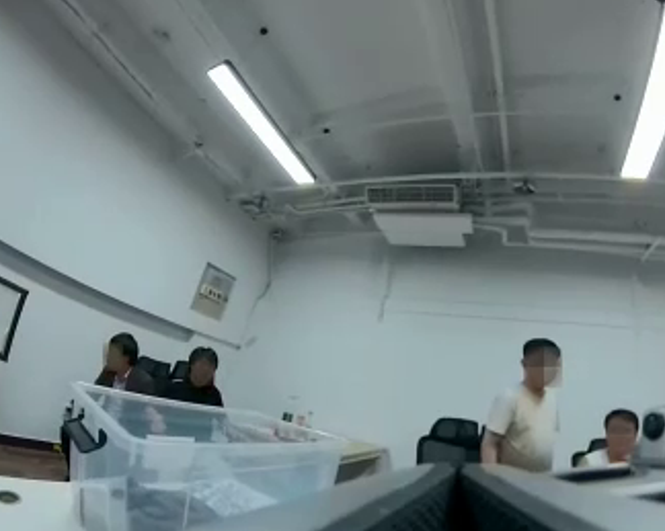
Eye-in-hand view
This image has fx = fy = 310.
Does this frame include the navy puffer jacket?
No.
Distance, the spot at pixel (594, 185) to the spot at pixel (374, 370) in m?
2.96 m.
